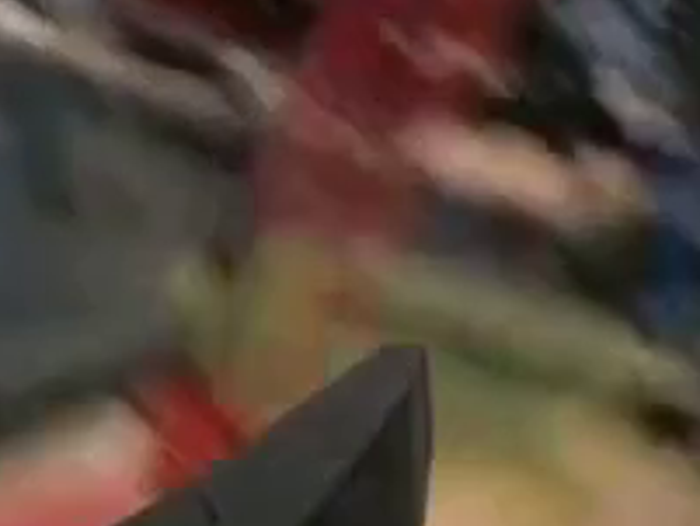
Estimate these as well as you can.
Q: Tell me the distance from the viewpoint to the spot at (426, 36). Use cm.
A: 39 centimetres
Q: From the camera, how far is the spot at (444, 322)? Use cm.
A: 80 centimetres
Q: So how far away from us is the spot at (322, 214) in this picture? Use cm.
A: 41 centimetres
